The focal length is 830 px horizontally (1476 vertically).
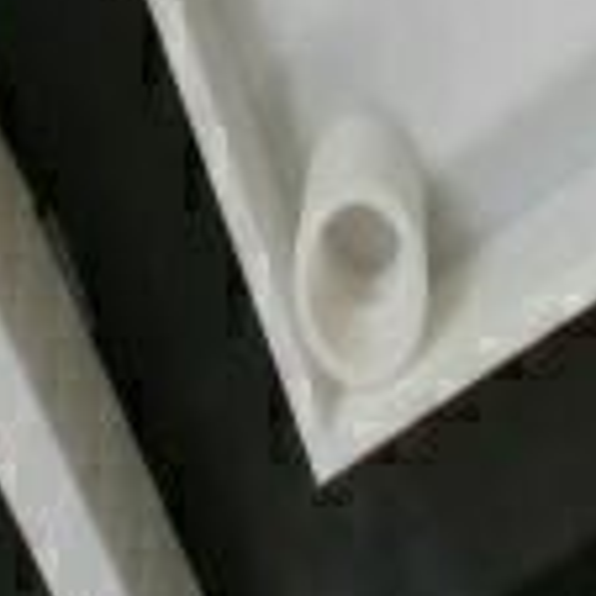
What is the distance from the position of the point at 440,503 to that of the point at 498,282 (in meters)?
0.053

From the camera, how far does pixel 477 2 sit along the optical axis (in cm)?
20.5

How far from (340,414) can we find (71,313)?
8.1 centimetres

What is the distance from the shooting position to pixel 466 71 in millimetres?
210

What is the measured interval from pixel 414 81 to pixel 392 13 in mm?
12

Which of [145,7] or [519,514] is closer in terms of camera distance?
[145,7]

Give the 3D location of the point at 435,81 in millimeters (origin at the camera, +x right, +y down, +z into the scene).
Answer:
(35, -31, 211)

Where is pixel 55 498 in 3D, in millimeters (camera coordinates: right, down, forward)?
(-66, 31, 227)

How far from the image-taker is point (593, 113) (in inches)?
8.23

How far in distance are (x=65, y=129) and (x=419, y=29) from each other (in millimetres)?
97

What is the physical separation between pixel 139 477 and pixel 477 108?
11.1 centimetres

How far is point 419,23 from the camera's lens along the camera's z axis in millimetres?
208

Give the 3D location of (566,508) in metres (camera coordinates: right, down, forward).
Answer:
(0.077, 0.034, 0.243)

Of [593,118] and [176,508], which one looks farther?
[176,508]

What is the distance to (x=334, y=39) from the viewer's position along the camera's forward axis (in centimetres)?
21.1

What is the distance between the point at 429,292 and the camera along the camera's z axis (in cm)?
22.1

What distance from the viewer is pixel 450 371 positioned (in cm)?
20.3

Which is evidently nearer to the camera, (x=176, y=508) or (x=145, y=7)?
(x=145, y=7)

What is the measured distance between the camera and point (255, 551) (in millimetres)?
257

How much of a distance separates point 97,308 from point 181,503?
4.3 cm

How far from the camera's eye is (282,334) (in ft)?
0.669
